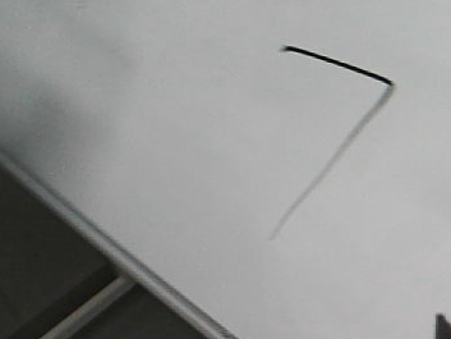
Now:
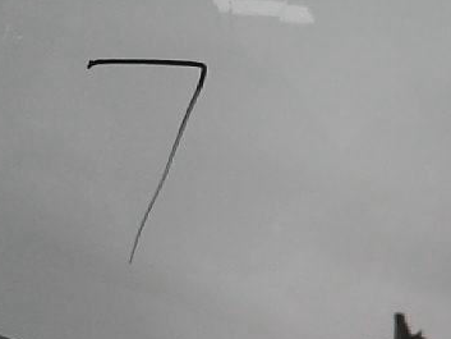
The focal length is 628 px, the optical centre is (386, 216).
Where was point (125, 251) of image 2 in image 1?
[271, 227]
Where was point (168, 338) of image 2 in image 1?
[288, 316]
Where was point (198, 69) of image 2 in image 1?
[385, 85]
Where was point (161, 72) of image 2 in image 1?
[348, 76]
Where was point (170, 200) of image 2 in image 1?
[324, 196]
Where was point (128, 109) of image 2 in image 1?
[307, 100]
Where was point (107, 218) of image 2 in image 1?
[263, 192]
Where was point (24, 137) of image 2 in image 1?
[206, 94]
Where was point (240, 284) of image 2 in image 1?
[368, 295]
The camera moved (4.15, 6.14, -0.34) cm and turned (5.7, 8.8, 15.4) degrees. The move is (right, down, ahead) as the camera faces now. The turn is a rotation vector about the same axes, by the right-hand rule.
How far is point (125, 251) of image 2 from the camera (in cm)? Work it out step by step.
Same point in image 1: (271, 227)
Lens distortion: small
Corrected for the turn = (271, 227) rotated by (-5.7, -8.8, -15.4) degrees = (183, 336)
Parallax in y = 336 - 251 = 85 px
Pixels from centre = 336 - 216 = 120 px
Depth = (focal length * move down - pixels from centre * move ahead) / parallax = (628 * 6.14 - 120 * (-0.34)) / 85 = (3855.92 - (-40.8)) / 85 = 3896.72 / 85 = 45.8 cm
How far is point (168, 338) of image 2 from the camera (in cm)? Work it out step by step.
Same point in image 1: (288, 316)
Lens distortion: small
Corrected for the turn = (288, 316) rotated by (-5.7, -8.8, -15.4) degrees = (225, 423)
Parallax in y = 423 - 338 = 85 px
Pixels from centre = 423 - 216 = 207 px
Depth = (focal length * move down - pixels from centre * move ahead) / parallax = (628 * 6.14 - 207 * (-0.34)) / 85 = (3855.92 - (-70.38)) / 85 = 3926.3 / 85 = 46.2 cm
